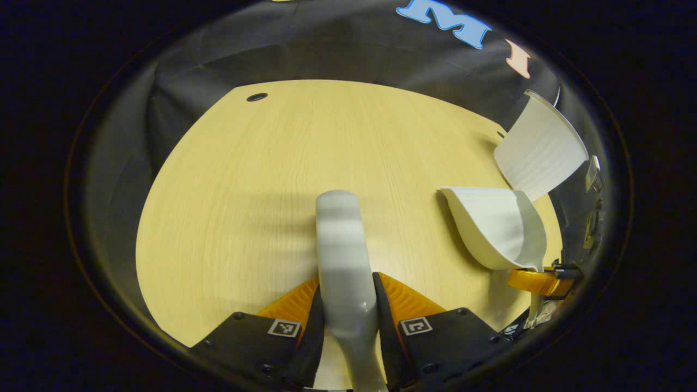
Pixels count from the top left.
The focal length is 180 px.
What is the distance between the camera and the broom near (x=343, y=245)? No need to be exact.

5 inches

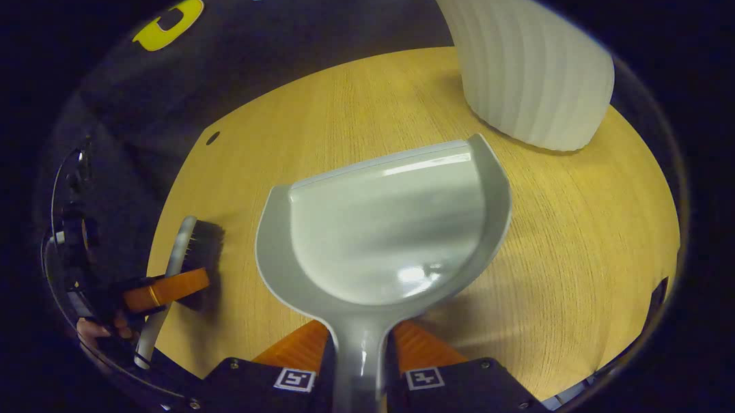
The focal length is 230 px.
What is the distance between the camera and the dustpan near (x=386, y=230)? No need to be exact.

6 inches

